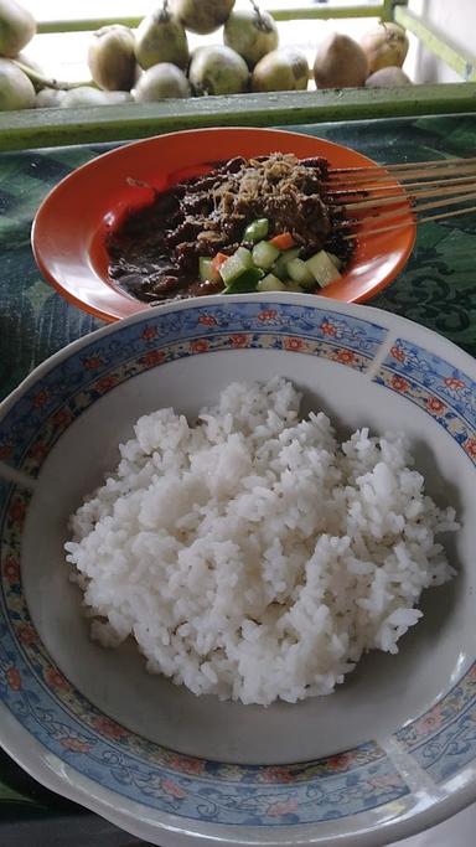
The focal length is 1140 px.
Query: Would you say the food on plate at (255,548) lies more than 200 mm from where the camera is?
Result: yes
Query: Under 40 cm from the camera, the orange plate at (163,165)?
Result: no
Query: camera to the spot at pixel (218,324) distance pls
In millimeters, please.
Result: The spot at pixel (218,324) has a depth from the camera of 483 mm.
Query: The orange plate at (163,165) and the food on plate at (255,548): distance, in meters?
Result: Straight-line distance, the orange plate at (163,165) to the food on plate at (255,548): 0.273 m.
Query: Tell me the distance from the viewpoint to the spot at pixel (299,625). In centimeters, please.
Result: The camera sees the spot at pixel (299,625) at a depth of 42.6 cm.
